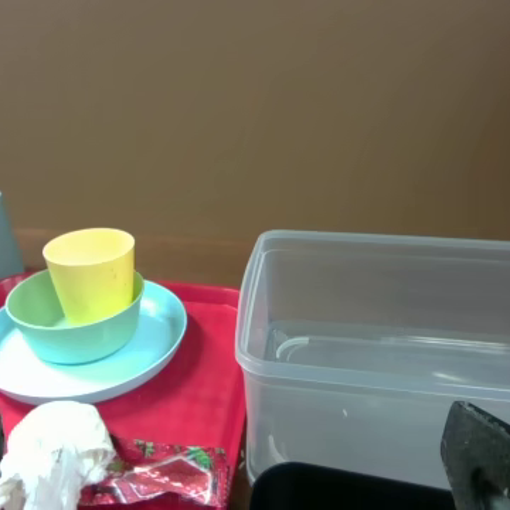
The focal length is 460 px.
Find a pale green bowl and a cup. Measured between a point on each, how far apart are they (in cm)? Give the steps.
Pale green bowl: at (67, 344), depth ≈ 36.2 cm
Cup: at (89, 255), depth ≈ 39.3 cm
Gap in the image plane ≈ 7.1 cm
Depth gap = 39.3 - 36.2 = 3.1 cm
Distance = sqrt(gap in the image plane^2 + depth gap^2) = sqrt(7.1^2 + 3.1^2) = 7.7 cm
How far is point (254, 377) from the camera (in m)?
0.24
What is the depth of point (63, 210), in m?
0.68
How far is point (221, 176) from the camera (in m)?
0.61
